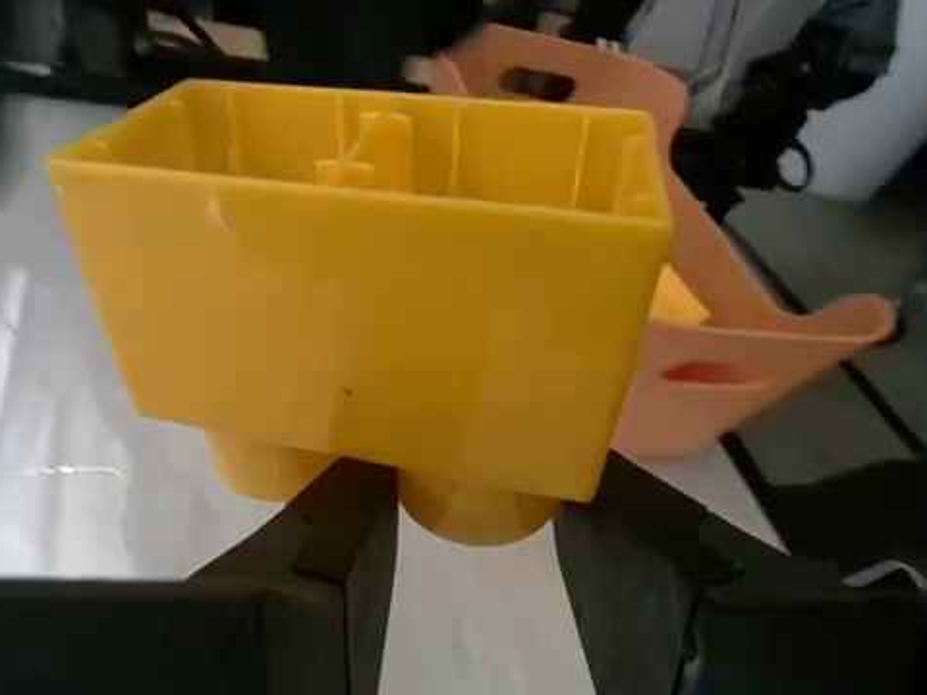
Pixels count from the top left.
Working up from the photo's lower edge, would the brick at pixel (373, 290) be met later than the round stud at pixel (472, 506)?
1) yes
2) no

1) yes

A curtain is lowered over the photo from its top edge. Which of the round stud at pixel (472, 506) or the brick at pixel (373, 290) gets covered first?
1) the round stud
2) the brick

2) the brick

